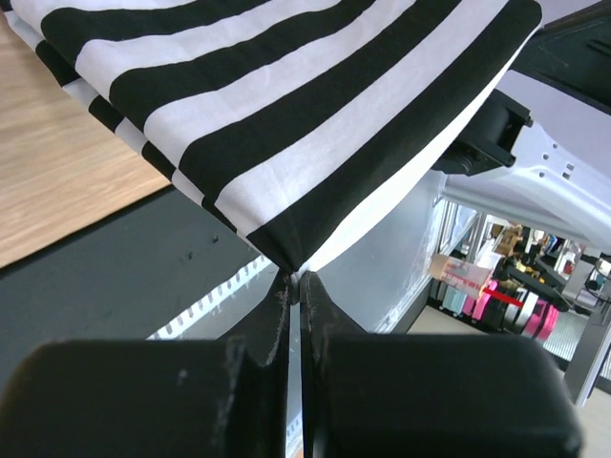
**Of the surface at [178, 88] and the surface at [56, 151], which has the smaller depth?**
the surface at [178, 88]

**Depth check: is the surface at [343, 52] in front of the surface at [194, 106] from the camera's point of view?**
no

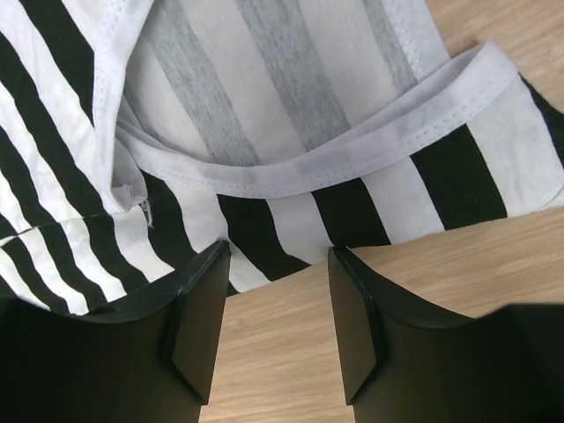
**Of the surface at [253, 328] and the surface at [104, 100], which has the smaller depth?**
the surface at [104, 100]

**Depth check: is the surface at [463, 295] in front of the surface at [428, 32] from the camera's point of view?**
no

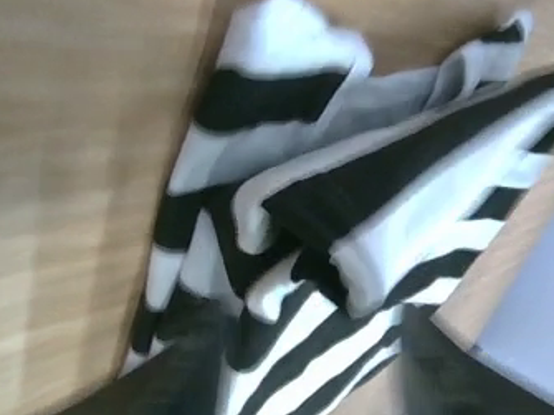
**Of the surface at [98, 68] and the surface at [179, 316], which has the smaller depth?**
the surface at [98, 68]

**Depth check: is the surface at [136, 15] in front of the surface at [260, 177] from the camera's point of view?**
yes

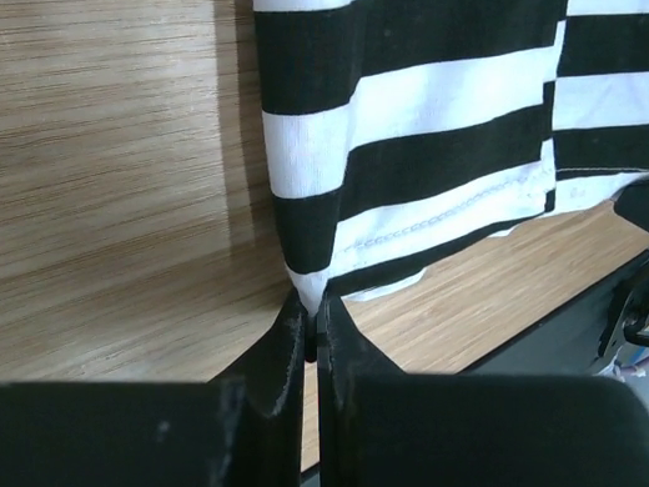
**Of the surface at [92, 49] and the surface at [561, 260], which has the smaller depth?**
the surface at [92, 49]

**Depth check: is the surface at [89, 31] in front of the surface at [564, 296] from the camera's point of view?**
yes

